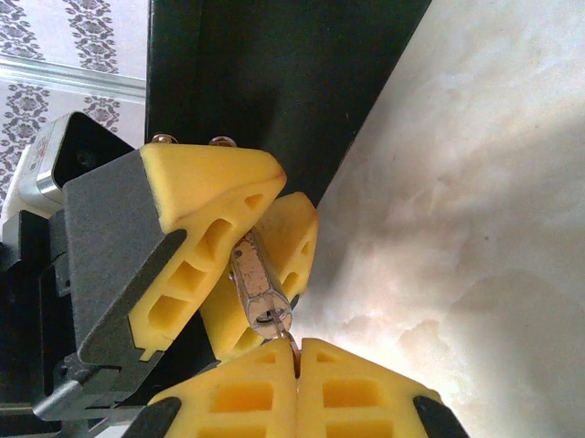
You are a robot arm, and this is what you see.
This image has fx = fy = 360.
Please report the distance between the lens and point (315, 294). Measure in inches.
around 7.4 inches
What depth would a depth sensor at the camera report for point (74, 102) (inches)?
around 30.2 inches
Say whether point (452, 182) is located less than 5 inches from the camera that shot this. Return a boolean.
true
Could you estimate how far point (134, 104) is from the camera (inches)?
around 32.1 inches
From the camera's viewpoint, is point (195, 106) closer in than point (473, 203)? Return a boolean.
false
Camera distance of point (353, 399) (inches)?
around 2.9 inches
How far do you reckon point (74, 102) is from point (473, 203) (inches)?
around 34.8 inches
